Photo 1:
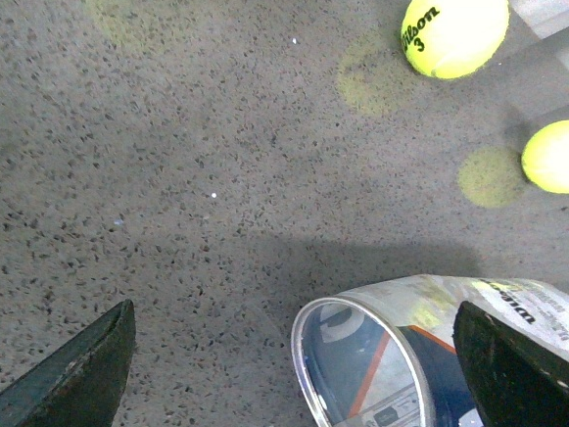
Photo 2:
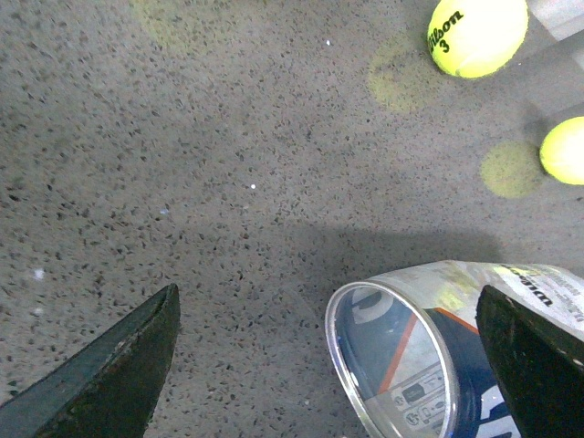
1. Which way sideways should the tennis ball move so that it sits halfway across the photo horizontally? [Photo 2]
left
